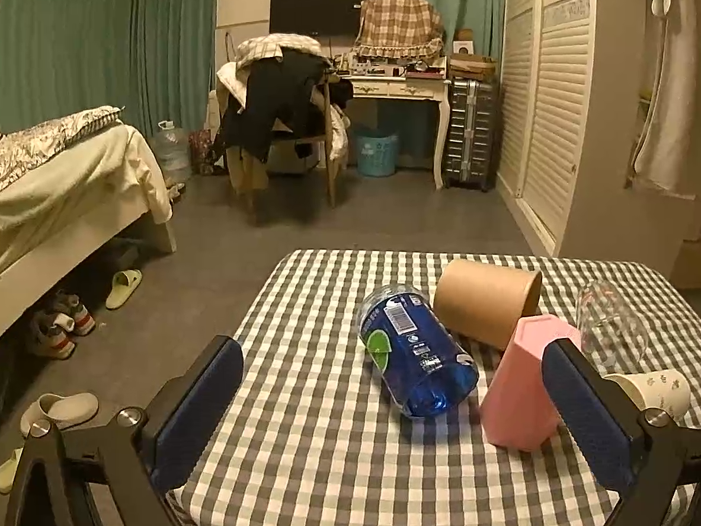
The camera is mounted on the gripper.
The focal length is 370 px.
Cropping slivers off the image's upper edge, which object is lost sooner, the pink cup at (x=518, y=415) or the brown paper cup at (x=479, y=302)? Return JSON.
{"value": "the brown paper cup"}

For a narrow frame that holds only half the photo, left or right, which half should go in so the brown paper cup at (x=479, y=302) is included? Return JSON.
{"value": "right"}

